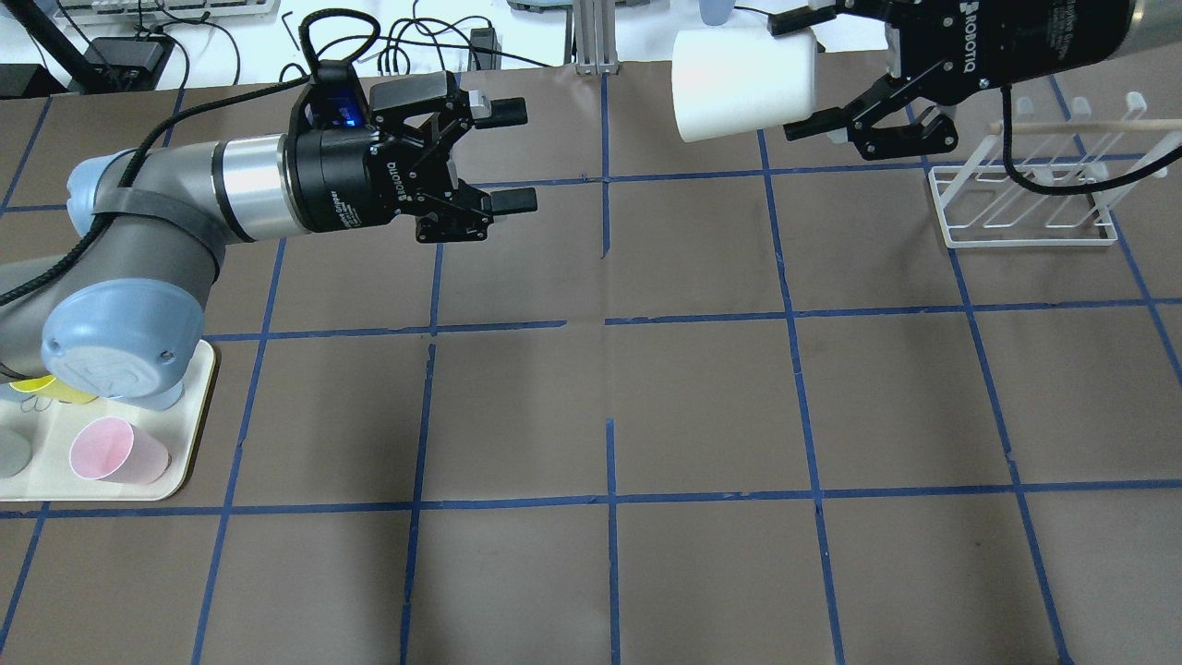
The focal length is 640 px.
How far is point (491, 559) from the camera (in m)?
0.766
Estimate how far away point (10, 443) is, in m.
0.821
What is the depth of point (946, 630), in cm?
71.2
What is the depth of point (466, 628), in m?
0.737
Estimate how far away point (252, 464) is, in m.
0.830
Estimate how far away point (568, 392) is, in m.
0.843
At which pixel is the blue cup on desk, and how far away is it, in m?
(713, 12), 1.179 m
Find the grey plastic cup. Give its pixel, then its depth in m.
(16, 442), 0.827 m
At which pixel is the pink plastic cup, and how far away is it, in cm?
(107, 448), 80.5 cm
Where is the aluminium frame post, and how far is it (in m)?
(596, 20), 0.971 m
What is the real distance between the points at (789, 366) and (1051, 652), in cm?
41.1
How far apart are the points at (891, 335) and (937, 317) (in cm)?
7.1
